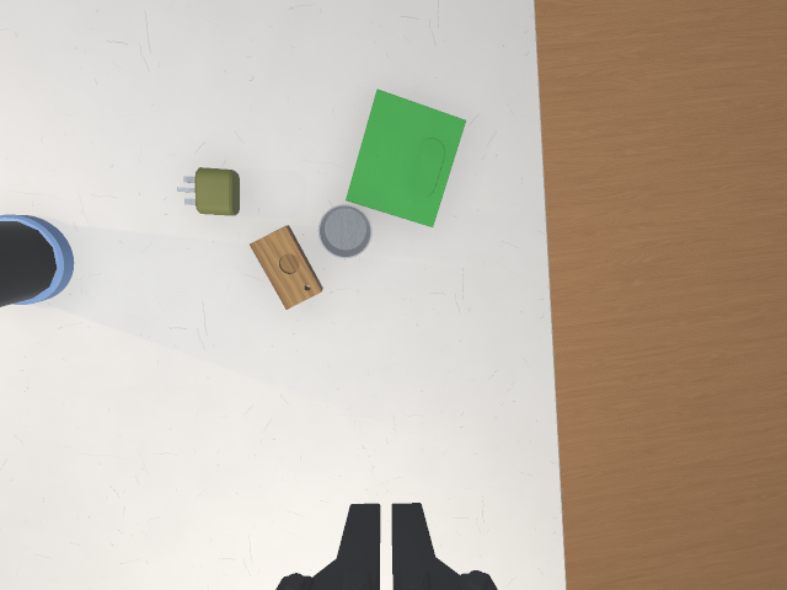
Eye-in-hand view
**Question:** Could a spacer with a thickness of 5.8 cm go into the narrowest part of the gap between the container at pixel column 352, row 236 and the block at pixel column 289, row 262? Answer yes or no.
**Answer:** no

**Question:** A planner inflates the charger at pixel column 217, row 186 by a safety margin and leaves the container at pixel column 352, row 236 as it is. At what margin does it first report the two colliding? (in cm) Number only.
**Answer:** 8.8

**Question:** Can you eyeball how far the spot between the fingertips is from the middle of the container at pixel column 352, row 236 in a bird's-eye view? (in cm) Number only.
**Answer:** 8.0

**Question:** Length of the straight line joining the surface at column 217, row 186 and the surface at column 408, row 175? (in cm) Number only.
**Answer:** 19.1

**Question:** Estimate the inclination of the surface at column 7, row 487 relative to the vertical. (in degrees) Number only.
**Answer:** 90

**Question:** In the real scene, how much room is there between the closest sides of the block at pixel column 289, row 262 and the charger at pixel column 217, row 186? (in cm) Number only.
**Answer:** 3.2

